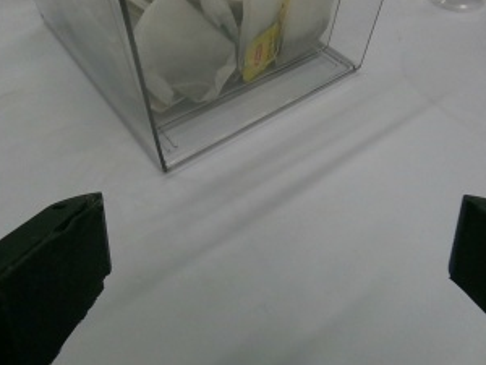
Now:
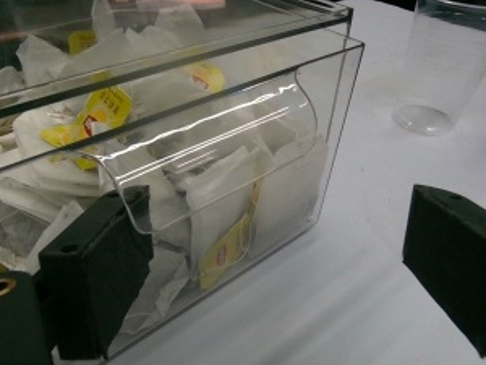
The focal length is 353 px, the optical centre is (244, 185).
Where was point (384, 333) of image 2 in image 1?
[418, 148]
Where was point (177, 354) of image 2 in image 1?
[265, 157]
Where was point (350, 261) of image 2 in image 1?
[391, 104]
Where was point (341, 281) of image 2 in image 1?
[384, 116]
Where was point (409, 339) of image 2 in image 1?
[436, 152]
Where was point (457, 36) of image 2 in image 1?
out of view
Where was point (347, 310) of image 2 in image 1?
[389, 134]
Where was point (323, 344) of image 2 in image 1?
[372, 154]
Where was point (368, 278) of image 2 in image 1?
[405, 114]
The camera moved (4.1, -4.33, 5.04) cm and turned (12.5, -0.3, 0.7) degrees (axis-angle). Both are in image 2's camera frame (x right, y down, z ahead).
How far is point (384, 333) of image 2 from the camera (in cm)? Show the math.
In image 1: (418, 148)
Lens distortion: small
With the camera's turn undone = (418, 148) rotated by (-12.5, 0.3, -0.7) degrees = (420, 223)
Shift in y = 223 - 333 = -110 px
Pixels from centre = 223 - 185 = 38 px
Depth = (focal length × move down - pixels from centre × move ahead) / shift = (353 × (-4.33) - 38 × 5.04) / (-110) = (-1528.49 - 191.52) / (-110) = -1720.01 / (-110) = 15.6 cm
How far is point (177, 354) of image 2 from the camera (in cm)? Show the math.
In image 1: (265, 157)
Lens distortion: small
With the camera's turn undone = (265, 157) rotated by (-12.5, 0.3, -0.7) degrees = (267, 234)
Shift in y = 234 - 354 = -120 px
Pixels from centre = 234 - 185 = 49 px
Depth = (focal length × move down - pixels from centre × move ahead) / shift = (353 × (-4.33) - 49 × 5.04) / (-120) = (-1528.49 - 246.96) / (-120) = -1775.45 / (-120) = 14.8 cm
